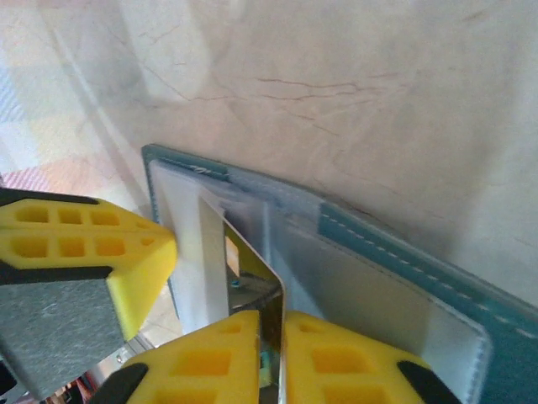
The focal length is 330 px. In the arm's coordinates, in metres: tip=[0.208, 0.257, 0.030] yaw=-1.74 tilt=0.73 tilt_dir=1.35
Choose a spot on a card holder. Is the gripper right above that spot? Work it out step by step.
Card holder: pixel (403, 244)
Where the gripper would land: (303, 300)
Error right in the image: about 0.026 m
Error up in the image: about 0.028 m
Image right, in the arm's axes = (cos(yaw), sin(yaw)) = (cos(-1.74), sin(-1.74)) = (-0.168, -0.986)
Image up, in the arm's axes = (-sin(yaw), cos(yaw)) = (0.986, -0.168)
Move = error right * image right + error up * image up = 0.026 * (-0.168, -0.986) + 0.028 * (0.986, -0.168) = (0.023, -0.030) m
Target = tip + move = (0.208, 0.257) + (0.023, -0.030) = (0.231, 0.227) m
Length of the move = sqrt(0.023^2 + (-0.030)^2) = 0.038 m
Lined up (within 0.02 m)? 0.038 >= 0.02, so no
